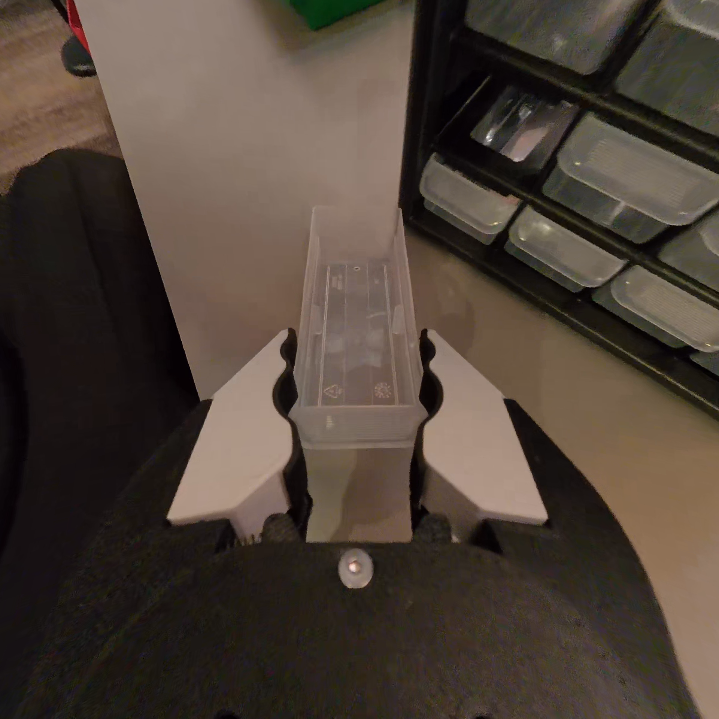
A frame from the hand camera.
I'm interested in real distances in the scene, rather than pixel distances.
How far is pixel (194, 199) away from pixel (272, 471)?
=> Roughly 0.263 m in a straight line.
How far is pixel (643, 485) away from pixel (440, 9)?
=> I get 0.251 m.
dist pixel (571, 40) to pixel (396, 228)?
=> 0.096 m
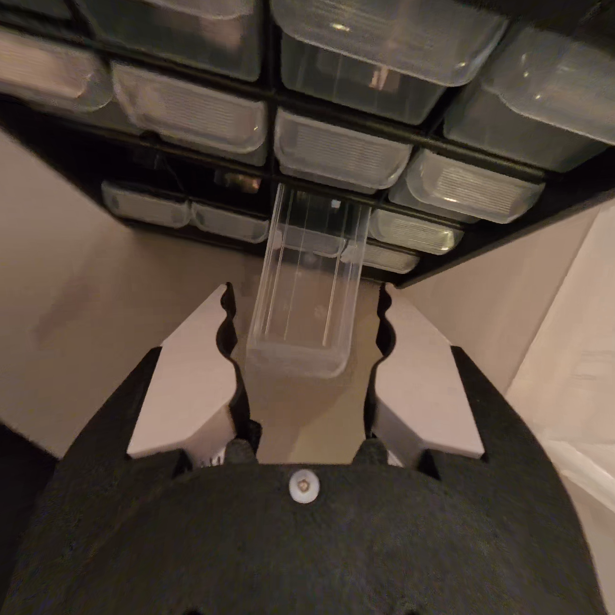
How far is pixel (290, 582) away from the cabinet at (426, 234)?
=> Roughly 0.164 m in a straight line.
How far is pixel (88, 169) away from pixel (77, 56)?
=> I get 0.090 m.
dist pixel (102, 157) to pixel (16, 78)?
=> 0.078 m
